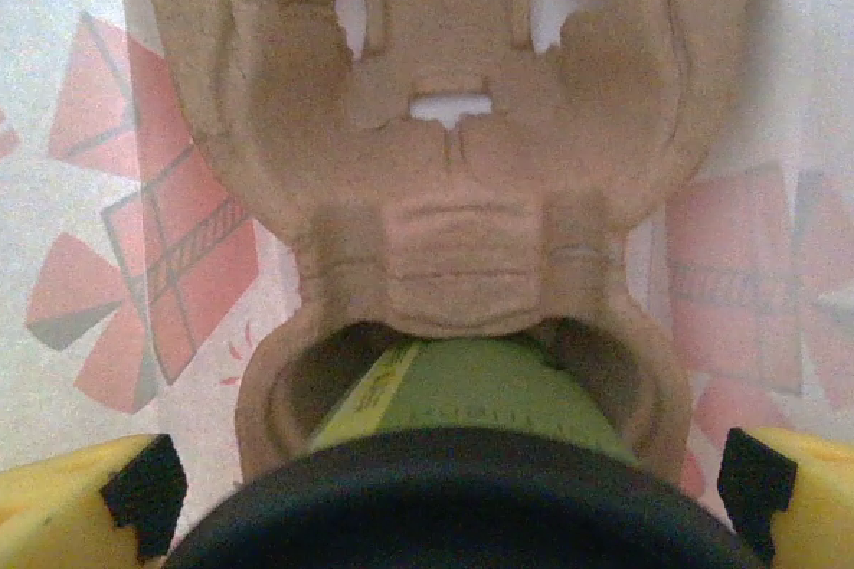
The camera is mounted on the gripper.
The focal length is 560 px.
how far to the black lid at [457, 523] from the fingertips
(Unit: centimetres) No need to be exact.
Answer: 3 centimetres
